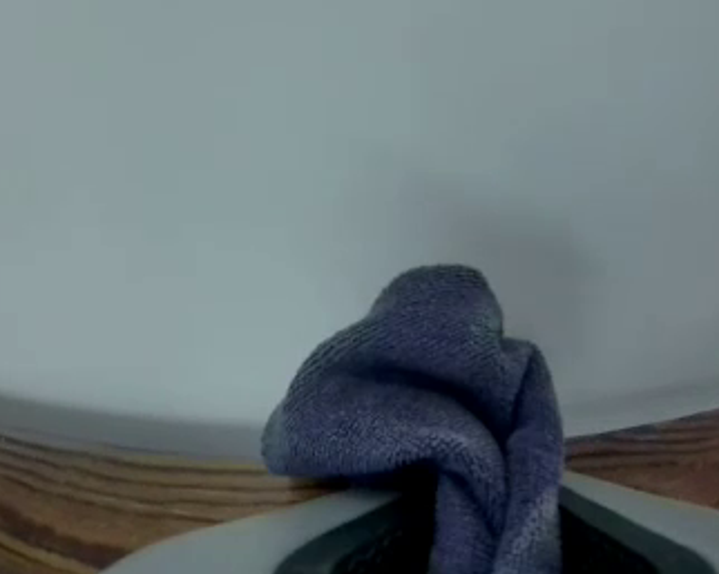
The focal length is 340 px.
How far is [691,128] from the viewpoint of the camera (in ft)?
0.348

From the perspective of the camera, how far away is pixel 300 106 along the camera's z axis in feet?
0.425

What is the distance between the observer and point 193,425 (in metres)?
0.158

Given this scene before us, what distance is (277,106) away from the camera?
130mm

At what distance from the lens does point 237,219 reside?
14.2 cm

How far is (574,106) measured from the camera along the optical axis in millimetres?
115

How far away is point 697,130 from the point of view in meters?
0.106
